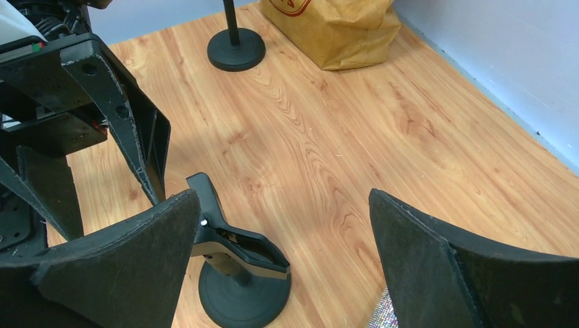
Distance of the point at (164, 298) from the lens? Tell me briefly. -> Roughly 10.7 cm from the viewpoint.
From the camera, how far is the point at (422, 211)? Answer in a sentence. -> The point at (422, 211) sits about 40.0 cm away.
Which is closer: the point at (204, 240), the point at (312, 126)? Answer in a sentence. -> The point at (204, 240) is in front.
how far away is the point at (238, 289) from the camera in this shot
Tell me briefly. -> 33.7 cm from the camera.
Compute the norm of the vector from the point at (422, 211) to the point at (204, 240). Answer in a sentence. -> The distance is about 33.6 cm.
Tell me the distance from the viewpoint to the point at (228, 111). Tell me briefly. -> 48.8 cm or so.
